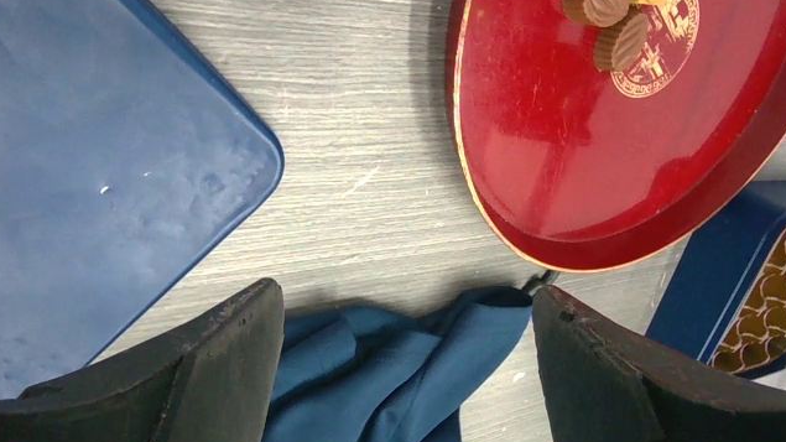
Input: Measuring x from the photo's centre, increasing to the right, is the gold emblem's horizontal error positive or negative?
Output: positive
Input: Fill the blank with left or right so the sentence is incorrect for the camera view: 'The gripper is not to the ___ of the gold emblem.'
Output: left
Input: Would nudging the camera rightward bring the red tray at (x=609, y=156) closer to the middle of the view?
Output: yes
